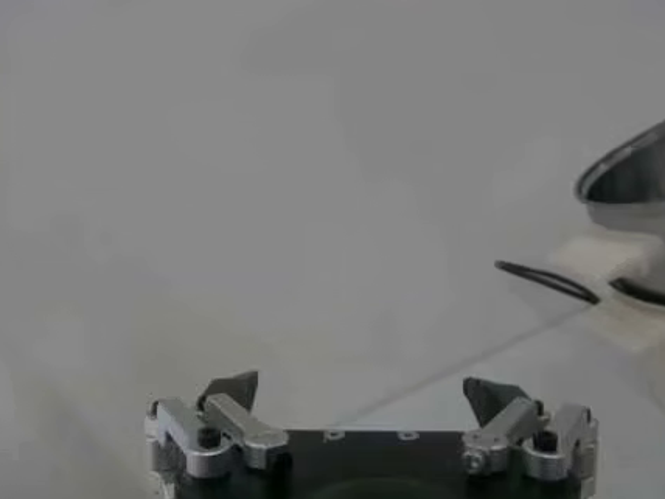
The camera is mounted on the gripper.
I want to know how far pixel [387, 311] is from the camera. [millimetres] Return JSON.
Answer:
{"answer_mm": 672}
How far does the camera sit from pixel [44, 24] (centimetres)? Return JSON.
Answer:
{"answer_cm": 59.2}
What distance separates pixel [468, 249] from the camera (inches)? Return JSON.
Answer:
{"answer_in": 25.9}
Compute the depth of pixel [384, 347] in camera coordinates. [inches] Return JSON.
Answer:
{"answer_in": 26.9}
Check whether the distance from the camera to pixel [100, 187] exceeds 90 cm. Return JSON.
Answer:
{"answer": false}
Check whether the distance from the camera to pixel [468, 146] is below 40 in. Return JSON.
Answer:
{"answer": true}
